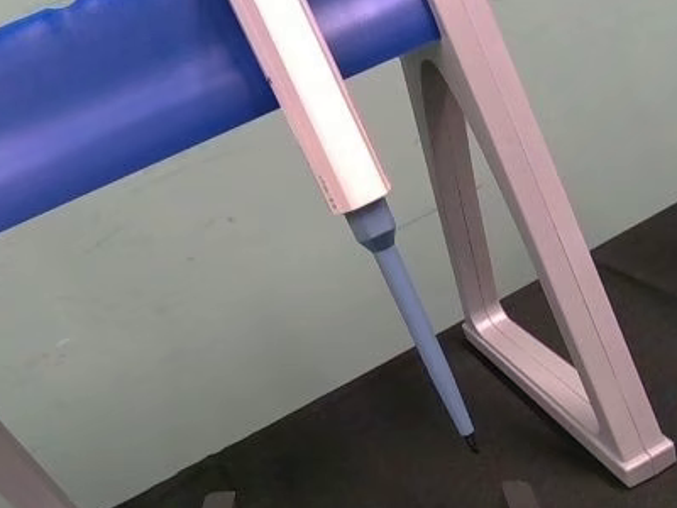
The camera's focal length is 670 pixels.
1. The spot at pixel (445, 93) closer than the pipette at pixel (308, 87)?
No
2. Tell me the distance from the viewpoint to the spot at pixel (110, 327). Measure in inches.
I'd estimate 26.1 in.
3. quick q: the spot at pixel (351, 65) under 4.5 in from the cam?
No
4. What's the spatial distance between the spot at pixel (445, 93) and the spot at pixel (90, 163) (inches)?
My estimate is 6.2 in.
5. Say the depth of the spot at pixel (638, 132). Measure in inches.
About 30.3 in from the camera.
6. Estimate depth: the spot at pixel (87, 49). Measure in inches.
Its depth is about 10.0 in.
